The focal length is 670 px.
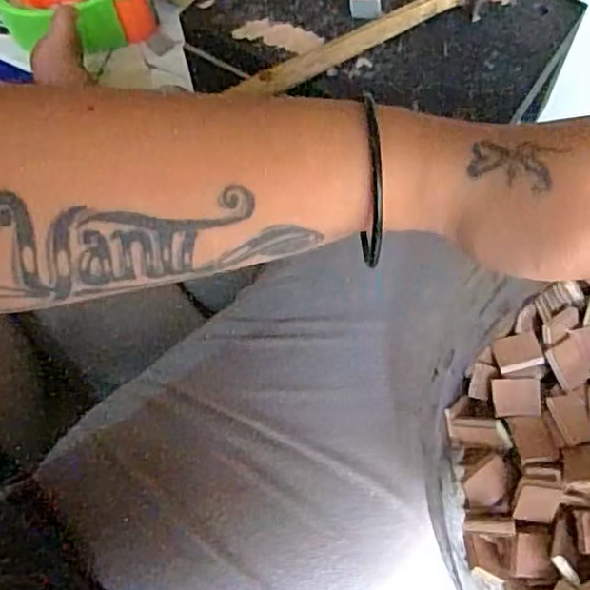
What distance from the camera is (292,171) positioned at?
0.726ft

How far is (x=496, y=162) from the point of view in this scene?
0.207 m

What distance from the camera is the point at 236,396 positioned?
0.344m

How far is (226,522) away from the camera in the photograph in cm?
32.2

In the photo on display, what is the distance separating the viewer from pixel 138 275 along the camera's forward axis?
0.246 m

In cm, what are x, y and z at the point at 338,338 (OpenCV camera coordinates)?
(2.3, 2.2, 33.7)

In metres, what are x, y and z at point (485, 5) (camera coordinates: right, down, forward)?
(0.161, -0.242, 0.539)

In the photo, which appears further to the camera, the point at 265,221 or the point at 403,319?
the point at 403,319

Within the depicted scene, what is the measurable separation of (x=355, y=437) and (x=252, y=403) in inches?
2.10

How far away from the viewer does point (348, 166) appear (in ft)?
0.725

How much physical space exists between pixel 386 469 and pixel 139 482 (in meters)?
0.120

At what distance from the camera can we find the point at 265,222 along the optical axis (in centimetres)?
22.9

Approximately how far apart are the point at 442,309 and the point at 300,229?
12.8 centimetres

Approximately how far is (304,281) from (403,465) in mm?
108

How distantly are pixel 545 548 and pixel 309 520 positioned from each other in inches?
4.59

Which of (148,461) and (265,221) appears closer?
(265,221)

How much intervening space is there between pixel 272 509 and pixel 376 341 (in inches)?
3.67

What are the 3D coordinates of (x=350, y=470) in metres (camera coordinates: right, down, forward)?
(0.028, 0.085, 0.328)

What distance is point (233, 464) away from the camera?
33.0cm

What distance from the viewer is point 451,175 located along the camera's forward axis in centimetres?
21.3
